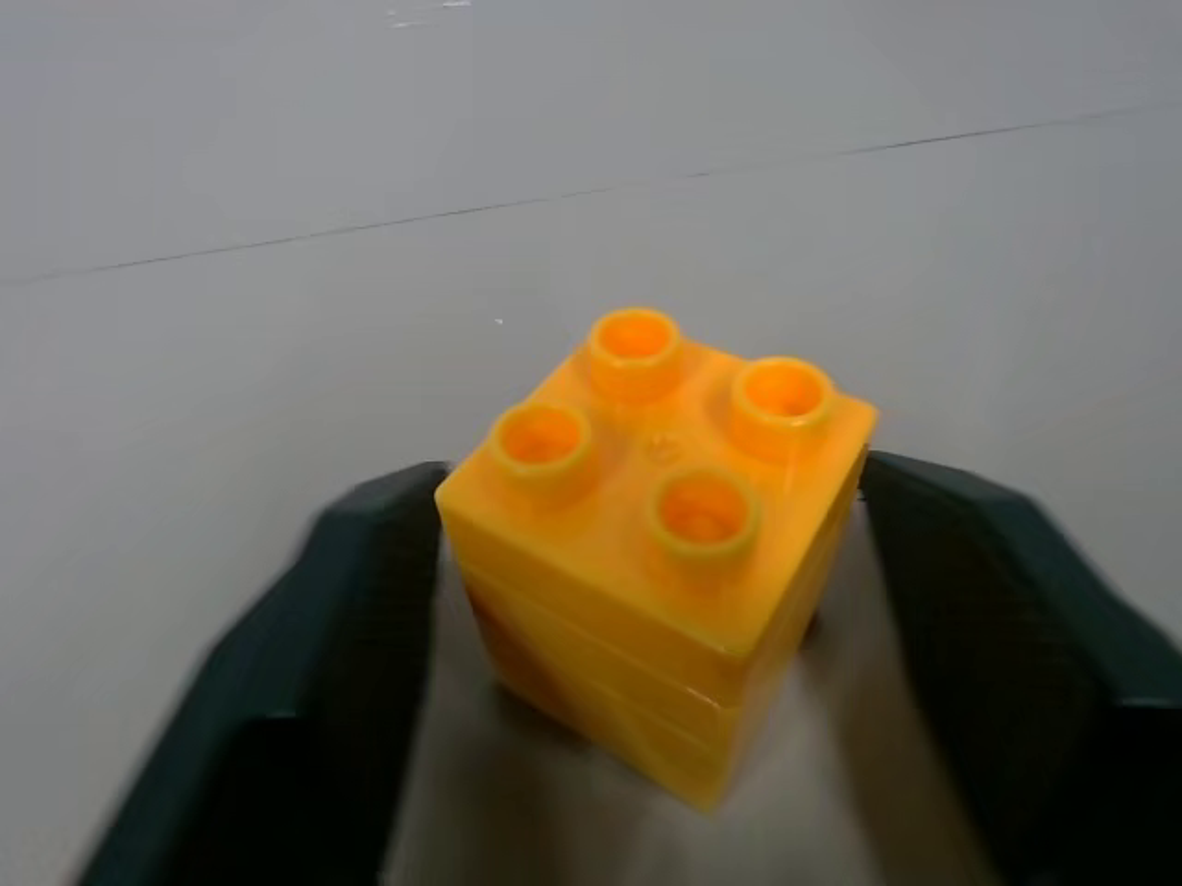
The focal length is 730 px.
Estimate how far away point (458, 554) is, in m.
0.081
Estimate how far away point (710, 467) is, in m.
0.073
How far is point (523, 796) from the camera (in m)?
0.086
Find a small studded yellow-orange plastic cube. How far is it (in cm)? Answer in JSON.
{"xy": [647, 517], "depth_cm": 6.8}
